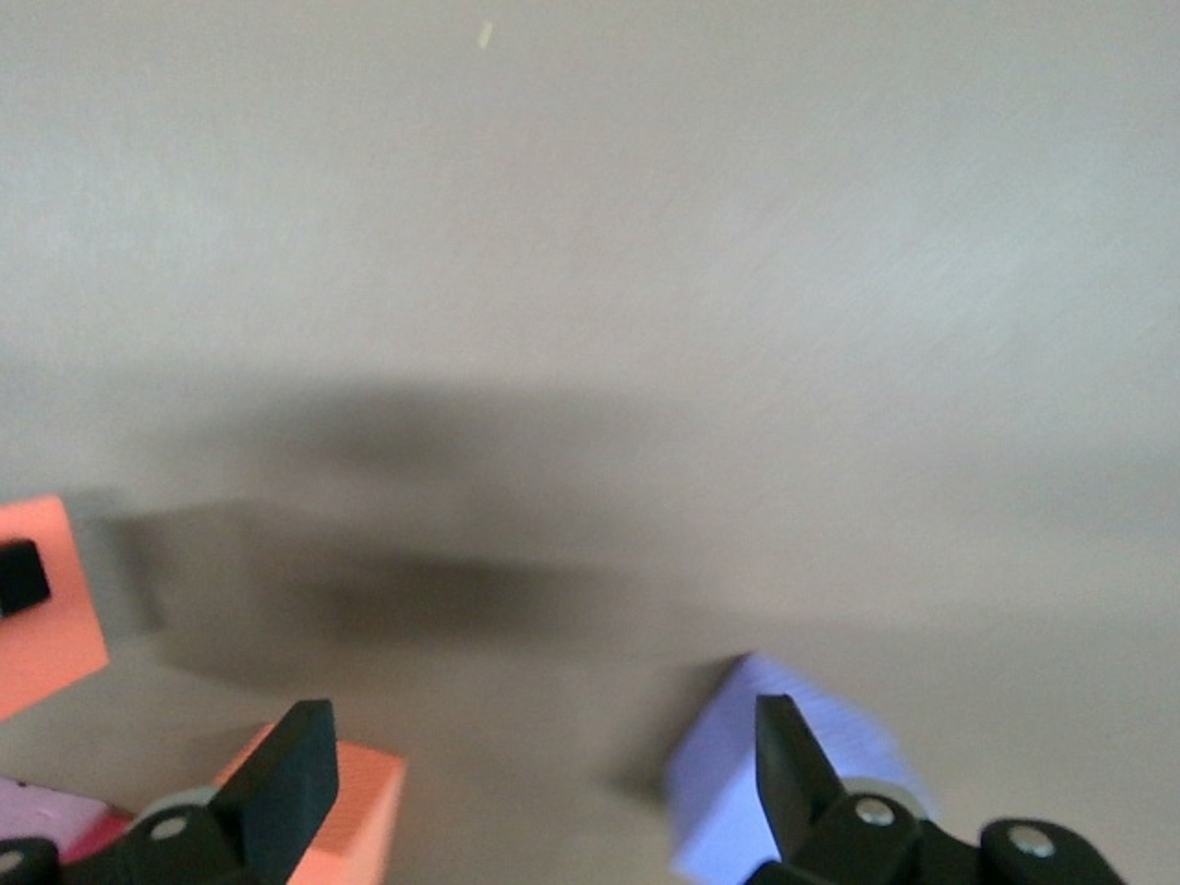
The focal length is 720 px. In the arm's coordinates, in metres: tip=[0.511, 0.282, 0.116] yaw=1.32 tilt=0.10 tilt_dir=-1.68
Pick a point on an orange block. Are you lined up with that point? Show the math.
Orange block: at (50, 644)
Spot straight below the gripper: (594, 557)
Gap right in the picture ≈ -0.165 m
Gap up in the picture ≈ -0.009 m
Picture right, in the arm's axes = (cos(yaw), sin(yaw)) = (cos(1.32), sin(1.32)) = (0.248, 0.969)
Picture up, in the arm's axes = (-sin(yaw), cos(yaw)) = (-0.969, 0.248)
Move = gap right × picture right + gap up × picture up = -0.165 × (0.248, 0.969) + (-0.009) × (-0.969, 0.248) = (-0.032, -0.162) m
Goal = tip + move = (0.511, 0.282) + (-0.032, -0.162) = (0.479, 0.120) m
Length of the move = √((-0.032)² + (-0.162)²) = 0.165 m
Lined up (within 0.02 m)? 0.165 ≥ 0.02, so no
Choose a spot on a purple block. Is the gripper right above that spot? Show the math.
Purple block: at (719, 821)
Spot straight below the gripper: (594, 557)
Gap right in the picture ≈ 0.046 m
Gap up in the picture ≈ -0.069 m
Picture right, in the arm's axes = (cos(yaw), sin(yaw)) = (cos(1.32), sin(1.32)) = (0.248, 0.969)
Picture up, in the arm's axes = (-sin(yaw), cos(yaw)) = (-0.969, 0.248)
Move = gap right × picture right + gap up × picture up = 0.046 × (0.248, 0.969) + (-0.069) × (-0.969, 0.248) = (0.078, 0.027) m
Goal = tip + move = (0.511, 0.282) + (0.078, 0.027) = (0.589, 0.309) m
Length of the move = √(0.078² + 0.027²) = 0.083 m
Lined up (within 0.02 m)? 0.083 ≥ 0.02, so no
